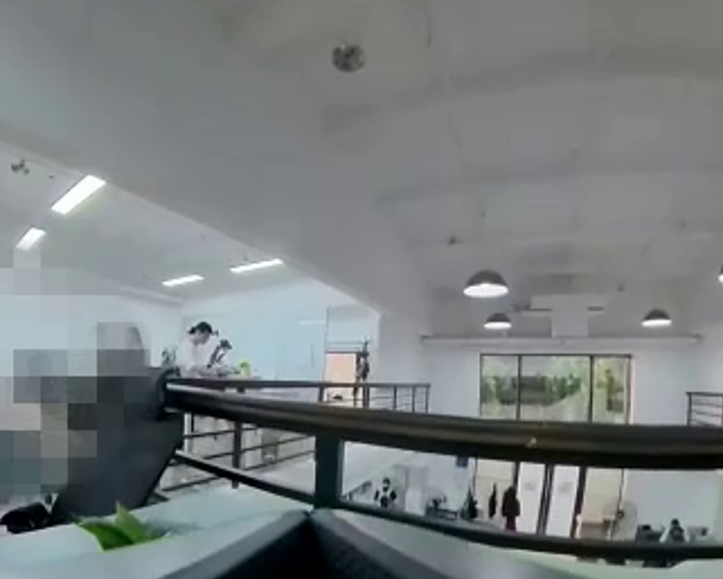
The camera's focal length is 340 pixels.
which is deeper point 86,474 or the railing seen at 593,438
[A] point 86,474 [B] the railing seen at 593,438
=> A
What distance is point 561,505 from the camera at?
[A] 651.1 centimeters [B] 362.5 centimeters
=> A
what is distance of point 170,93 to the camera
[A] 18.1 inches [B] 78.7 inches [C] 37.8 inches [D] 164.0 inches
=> B
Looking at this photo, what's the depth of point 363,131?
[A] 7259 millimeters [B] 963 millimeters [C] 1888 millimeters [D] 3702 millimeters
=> D
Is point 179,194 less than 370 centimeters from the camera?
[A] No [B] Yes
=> B
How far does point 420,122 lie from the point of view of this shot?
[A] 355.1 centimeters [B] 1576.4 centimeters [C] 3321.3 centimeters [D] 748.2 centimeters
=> A
